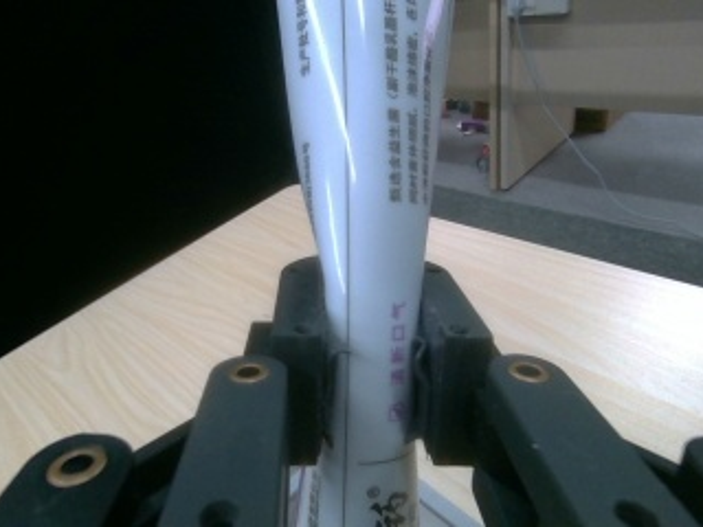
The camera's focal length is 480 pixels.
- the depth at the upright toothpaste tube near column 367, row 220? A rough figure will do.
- 0.08m.
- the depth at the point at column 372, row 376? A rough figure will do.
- 0.09m.
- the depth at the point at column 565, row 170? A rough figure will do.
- 1.87m.
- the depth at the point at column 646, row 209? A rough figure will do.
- 1.60m.
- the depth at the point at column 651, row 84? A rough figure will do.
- 1.38m.
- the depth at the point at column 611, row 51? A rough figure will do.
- 1.41m.
